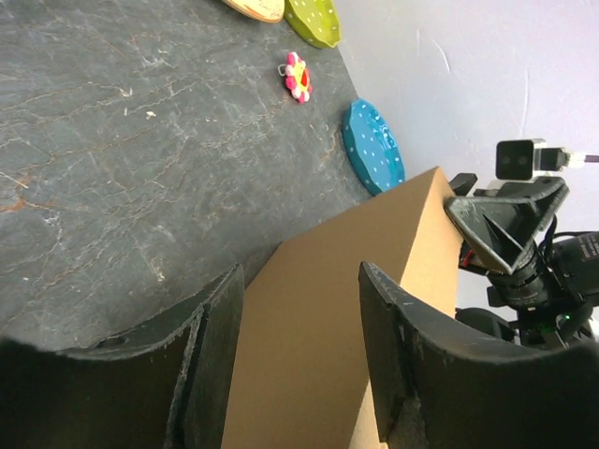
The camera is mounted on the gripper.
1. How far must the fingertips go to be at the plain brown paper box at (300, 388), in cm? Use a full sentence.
Distance from the claw tips to the plain brown paper box at (300, 388) is estimated at 5.9 cm.
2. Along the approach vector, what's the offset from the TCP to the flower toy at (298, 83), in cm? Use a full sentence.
Counting only the direction the gripper points, the flower toy at (298, 83) is ahead of the jaw tips by 39.0 cm.
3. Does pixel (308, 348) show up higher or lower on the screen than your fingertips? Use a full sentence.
In the image, pixel (308, 348) appears lower than the fingertips.
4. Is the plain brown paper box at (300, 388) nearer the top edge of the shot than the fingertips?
No.
